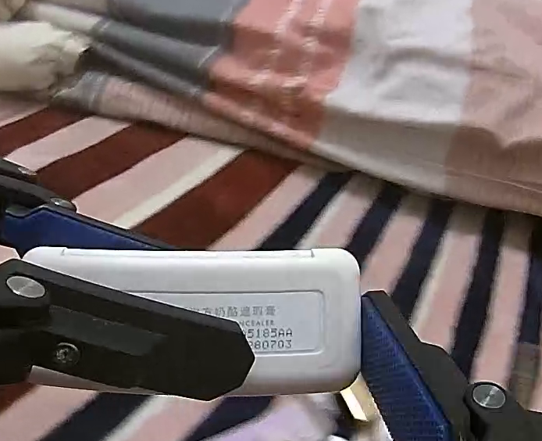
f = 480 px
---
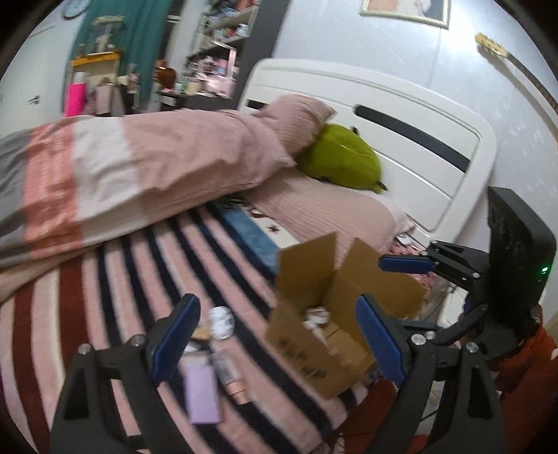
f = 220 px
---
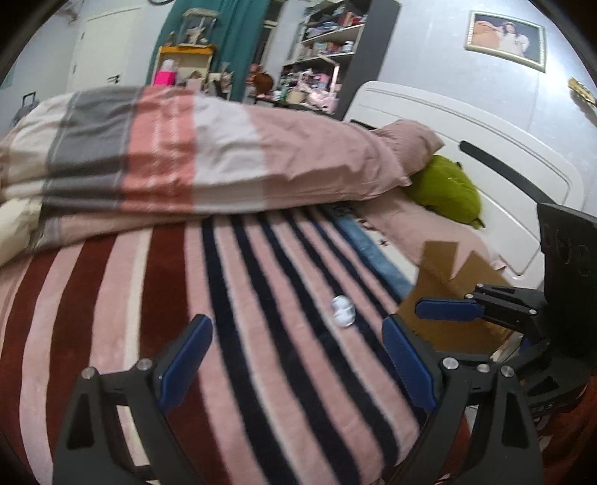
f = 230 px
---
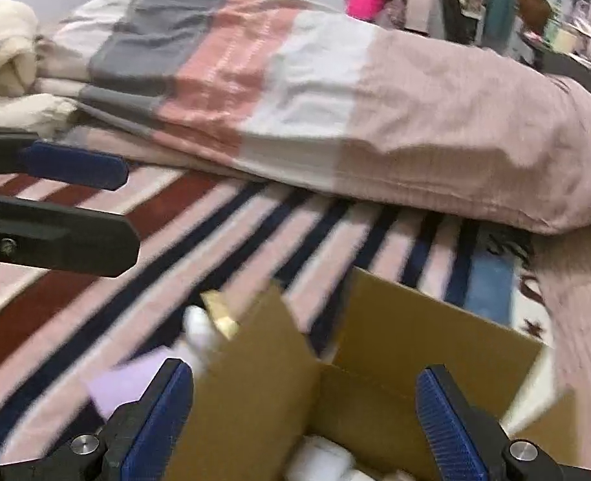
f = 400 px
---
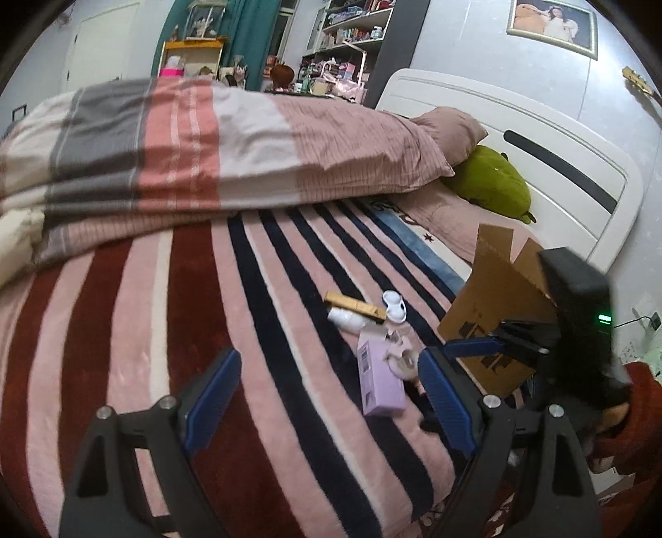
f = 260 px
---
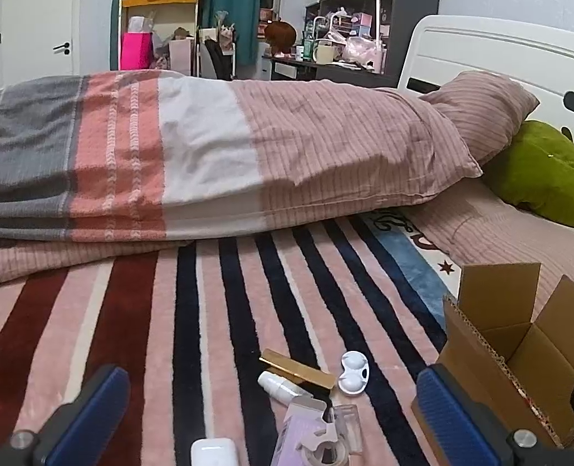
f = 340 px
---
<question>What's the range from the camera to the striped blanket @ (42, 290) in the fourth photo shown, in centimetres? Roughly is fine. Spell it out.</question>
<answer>forty-one centimetres</answer>
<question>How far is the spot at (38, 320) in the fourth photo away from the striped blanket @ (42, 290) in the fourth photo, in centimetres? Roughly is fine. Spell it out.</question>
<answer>five centimetres</answer>
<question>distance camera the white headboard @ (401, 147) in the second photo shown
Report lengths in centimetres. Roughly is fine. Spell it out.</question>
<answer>sixty-eight centimetres</answer>
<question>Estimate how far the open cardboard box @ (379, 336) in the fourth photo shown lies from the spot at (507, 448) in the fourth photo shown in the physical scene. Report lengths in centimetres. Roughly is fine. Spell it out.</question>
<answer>seventeen centimetres</answer>
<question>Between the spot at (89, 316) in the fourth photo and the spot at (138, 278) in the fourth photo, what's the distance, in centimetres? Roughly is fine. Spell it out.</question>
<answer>eight centimetres</answer>
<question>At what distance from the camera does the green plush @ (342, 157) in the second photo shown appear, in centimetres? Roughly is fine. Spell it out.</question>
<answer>sixty-eight centimetres</answer>
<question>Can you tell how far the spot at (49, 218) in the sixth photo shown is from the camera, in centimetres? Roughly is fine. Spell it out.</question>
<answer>forty-five centimetres</answer>
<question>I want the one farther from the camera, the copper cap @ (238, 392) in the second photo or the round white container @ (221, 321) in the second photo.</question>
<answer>the round white container</answer>
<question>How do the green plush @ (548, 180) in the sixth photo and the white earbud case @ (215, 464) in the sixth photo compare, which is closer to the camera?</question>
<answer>the white earbud case</answer>
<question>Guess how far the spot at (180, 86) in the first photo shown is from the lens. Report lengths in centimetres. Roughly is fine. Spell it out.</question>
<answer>sixty-one centimetres</answer>
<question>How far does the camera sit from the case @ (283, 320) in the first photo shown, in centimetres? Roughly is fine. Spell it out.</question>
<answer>eleven centimetres</answer>
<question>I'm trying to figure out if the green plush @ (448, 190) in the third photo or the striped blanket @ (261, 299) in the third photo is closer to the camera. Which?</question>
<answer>the striped blanket</answer>
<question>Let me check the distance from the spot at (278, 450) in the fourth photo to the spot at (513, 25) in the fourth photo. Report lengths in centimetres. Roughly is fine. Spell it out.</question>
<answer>two hundred ninety-three centimetres</answer>
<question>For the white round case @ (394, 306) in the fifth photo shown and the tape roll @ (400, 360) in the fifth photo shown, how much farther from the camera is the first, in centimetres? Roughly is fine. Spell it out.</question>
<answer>twelve centimetres</answer>
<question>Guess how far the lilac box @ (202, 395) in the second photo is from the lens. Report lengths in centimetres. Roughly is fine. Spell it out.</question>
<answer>twenty-one centimetres</answer>
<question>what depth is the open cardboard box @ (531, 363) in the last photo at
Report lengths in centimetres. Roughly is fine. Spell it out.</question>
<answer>thirty centimetres</answer>
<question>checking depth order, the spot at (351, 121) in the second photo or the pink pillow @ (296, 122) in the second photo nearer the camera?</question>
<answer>the pink pillow @ (296, 122) in the second photo</answer>
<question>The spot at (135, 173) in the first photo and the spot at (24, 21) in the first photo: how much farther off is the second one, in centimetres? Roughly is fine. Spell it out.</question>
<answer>eleven centimetres</answer>
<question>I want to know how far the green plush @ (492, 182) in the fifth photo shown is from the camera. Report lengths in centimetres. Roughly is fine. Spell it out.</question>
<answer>sixty-five centimetres</answer>
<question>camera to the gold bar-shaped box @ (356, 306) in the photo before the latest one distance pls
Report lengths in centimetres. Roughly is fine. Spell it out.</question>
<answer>thirty-four centimetres</answer>
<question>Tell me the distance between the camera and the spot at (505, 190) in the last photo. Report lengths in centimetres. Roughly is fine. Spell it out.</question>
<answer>sixty-nine centimetres</answer>
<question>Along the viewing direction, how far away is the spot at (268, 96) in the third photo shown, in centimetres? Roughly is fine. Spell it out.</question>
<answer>one hundred eighty-seven centimetres</answer>
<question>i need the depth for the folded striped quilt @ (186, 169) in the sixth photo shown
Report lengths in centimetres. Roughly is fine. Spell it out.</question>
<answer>fifty-four centimetres</answer>
